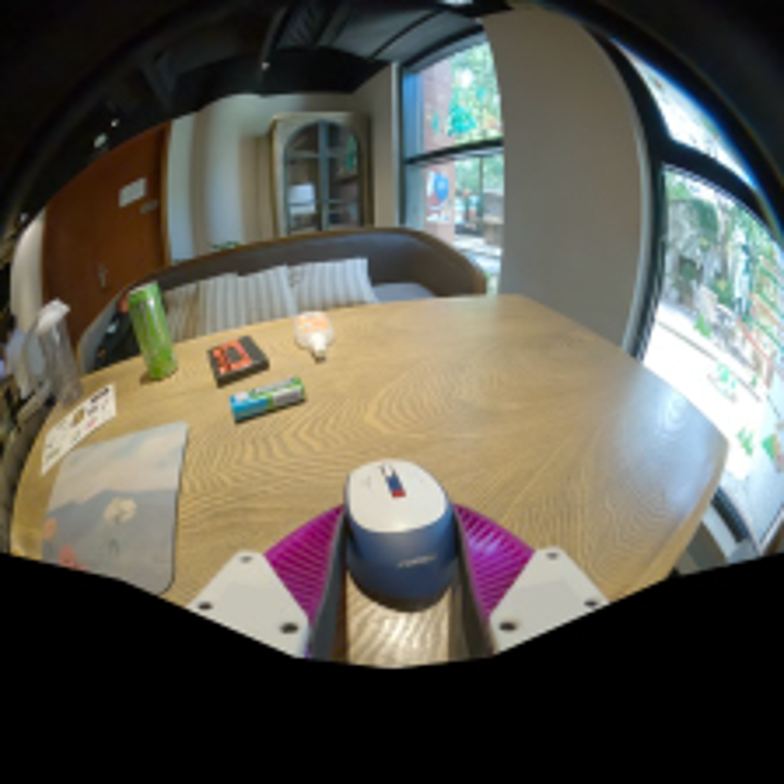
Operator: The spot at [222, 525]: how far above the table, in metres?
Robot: Its height is 0.000 meters.
